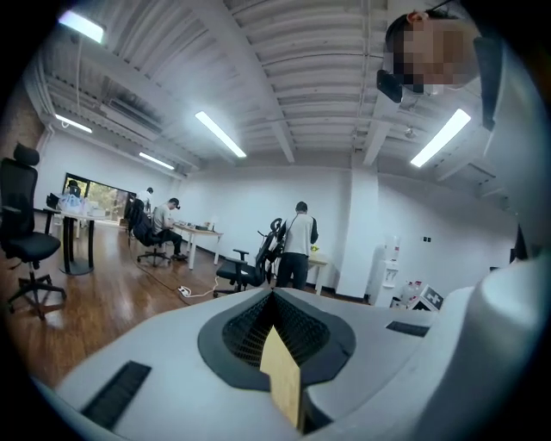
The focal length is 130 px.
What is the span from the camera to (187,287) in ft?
5.078

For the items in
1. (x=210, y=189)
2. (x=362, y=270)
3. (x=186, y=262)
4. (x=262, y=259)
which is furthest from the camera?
(x=210, y=189)

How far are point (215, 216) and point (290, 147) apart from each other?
228.7 cm

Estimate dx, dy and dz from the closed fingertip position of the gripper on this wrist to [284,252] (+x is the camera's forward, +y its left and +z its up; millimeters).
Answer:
(1438, -118, -350)

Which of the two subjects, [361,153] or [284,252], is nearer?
[284,252]

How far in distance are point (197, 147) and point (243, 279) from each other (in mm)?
3963

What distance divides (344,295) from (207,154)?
5.201 meters

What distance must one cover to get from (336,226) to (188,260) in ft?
10.695

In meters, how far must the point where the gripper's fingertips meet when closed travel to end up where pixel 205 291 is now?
2.028

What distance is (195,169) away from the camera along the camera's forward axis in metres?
4.305

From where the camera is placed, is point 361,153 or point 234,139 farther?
point 234,139

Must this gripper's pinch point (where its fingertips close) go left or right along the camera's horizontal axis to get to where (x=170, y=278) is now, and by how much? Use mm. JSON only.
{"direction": "left", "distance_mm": 1600}

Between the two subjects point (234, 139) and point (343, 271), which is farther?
point (234, 139)

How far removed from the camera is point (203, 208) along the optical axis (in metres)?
3.845

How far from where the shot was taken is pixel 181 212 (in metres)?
4.289

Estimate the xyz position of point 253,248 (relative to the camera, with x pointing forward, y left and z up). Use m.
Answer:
(3.044, 0.487, -0.692)

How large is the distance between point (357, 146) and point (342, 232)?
69.35 inches

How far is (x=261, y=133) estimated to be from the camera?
2477 millimetres

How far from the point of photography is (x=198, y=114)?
132.8 centimetres

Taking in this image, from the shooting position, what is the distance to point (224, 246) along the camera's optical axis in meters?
3.358

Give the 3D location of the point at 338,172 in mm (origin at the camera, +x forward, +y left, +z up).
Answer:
(2532, -1374, 994)

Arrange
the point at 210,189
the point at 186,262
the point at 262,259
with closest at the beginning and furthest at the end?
the point at 262,259 → the point at 186,262 → the point at 210,189

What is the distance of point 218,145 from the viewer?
2.813m

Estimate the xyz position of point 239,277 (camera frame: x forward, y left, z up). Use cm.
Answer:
(130.6, 36.5, -62.4)

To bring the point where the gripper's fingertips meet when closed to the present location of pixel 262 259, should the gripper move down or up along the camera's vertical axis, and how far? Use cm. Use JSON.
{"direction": "down", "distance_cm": 42.7}

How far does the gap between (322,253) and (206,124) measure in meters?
3.018

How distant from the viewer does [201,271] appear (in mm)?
2224
